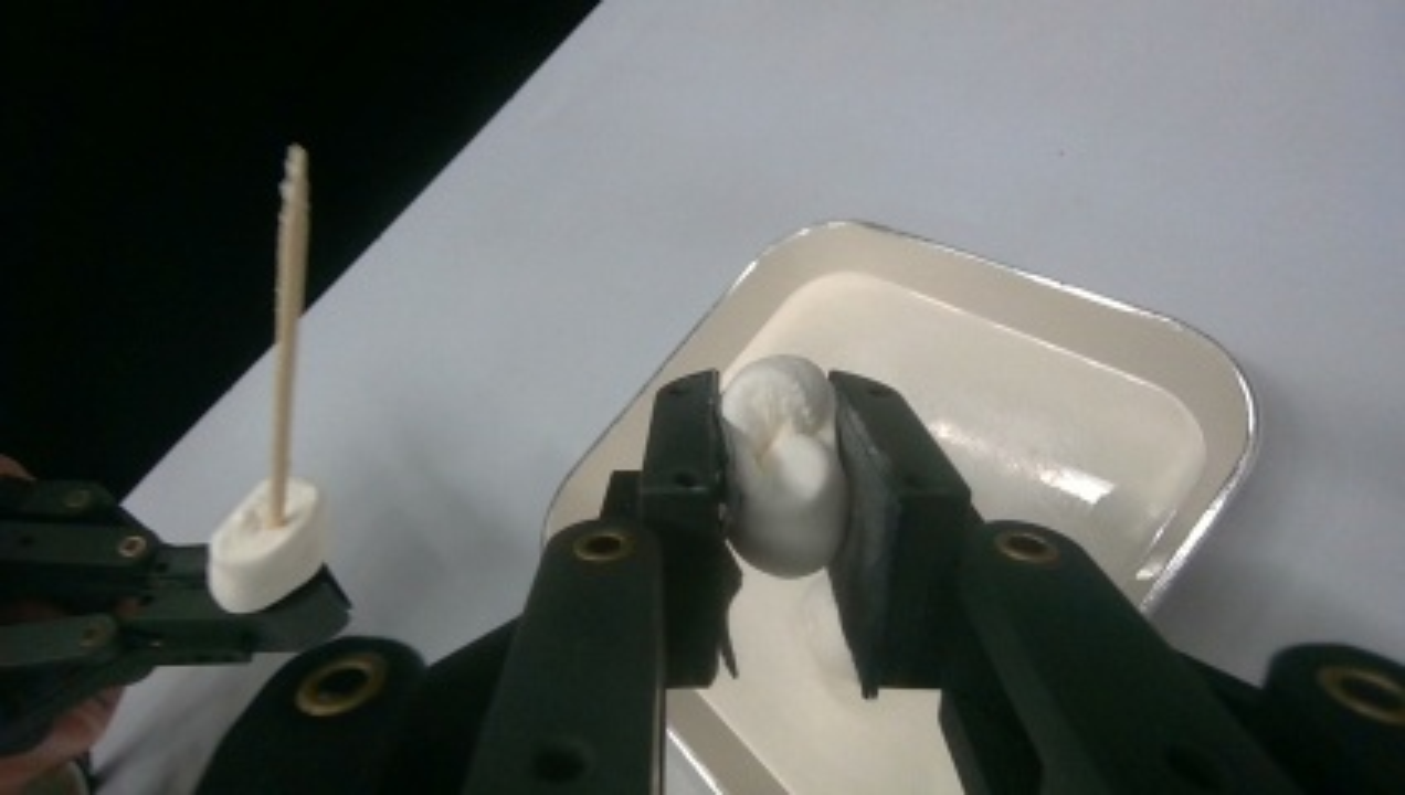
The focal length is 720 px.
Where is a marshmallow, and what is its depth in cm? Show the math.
Pixel: (266, 558)
Edges: (216, 600), (319, 497)
Span in pixels = sqrt((319 - 216)**2 + (600 - 497)**2) = 146 px
Real span ~ 3.0 cm
Depth = focal length * real span / span in pixels = 720 * 3.0 / 146 = 14.8 cm
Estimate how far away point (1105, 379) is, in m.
0.185
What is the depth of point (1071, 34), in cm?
25.9
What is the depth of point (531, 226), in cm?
36.8
